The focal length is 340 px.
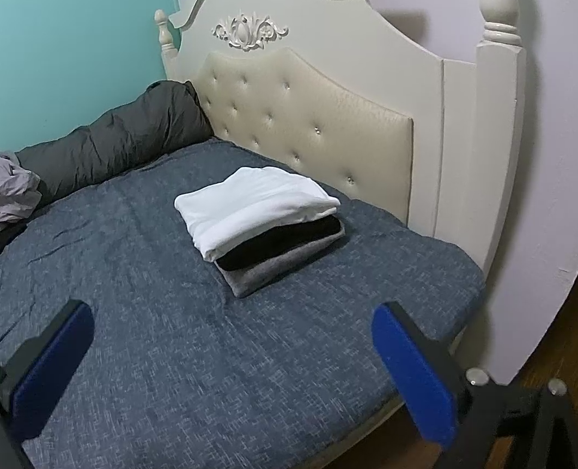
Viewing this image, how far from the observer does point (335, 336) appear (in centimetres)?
46.7

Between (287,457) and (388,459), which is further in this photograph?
(388,459)

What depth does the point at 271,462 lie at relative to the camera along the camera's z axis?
0.337 m

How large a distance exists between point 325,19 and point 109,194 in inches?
33.55

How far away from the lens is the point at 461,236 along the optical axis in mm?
563

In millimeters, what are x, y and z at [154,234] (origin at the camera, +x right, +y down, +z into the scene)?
(-327, 3, 778)

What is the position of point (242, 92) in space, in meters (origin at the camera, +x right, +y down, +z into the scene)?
(-0.130, -0.421, 0.928)

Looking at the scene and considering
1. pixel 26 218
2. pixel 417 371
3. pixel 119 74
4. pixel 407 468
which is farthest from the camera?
pixel 119 74

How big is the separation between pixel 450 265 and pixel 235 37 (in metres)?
0.806

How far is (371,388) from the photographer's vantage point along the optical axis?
398mm

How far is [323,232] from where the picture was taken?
1.934ft

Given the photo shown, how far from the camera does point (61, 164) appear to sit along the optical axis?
3.229ft

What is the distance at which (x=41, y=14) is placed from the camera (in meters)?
0.891

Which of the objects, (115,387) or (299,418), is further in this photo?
(115,387)

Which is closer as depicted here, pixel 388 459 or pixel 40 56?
pixel 388 459

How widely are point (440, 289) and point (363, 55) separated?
17.16 inches

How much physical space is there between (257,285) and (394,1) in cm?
61.1

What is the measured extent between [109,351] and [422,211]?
2.085 feet

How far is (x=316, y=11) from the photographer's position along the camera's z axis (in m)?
0.584

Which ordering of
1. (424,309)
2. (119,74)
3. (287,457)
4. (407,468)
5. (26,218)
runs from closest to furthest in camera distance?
(287,457) → (424,309) → (407,468) → (26,218) → (119,74)

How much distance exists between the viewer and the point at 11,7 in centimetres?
78.7

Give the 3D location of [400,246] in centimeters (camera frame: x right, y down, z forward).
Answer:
(20.1, 2.3, 58.5)

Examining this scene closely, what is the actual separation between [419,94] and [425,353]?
1.770 feet
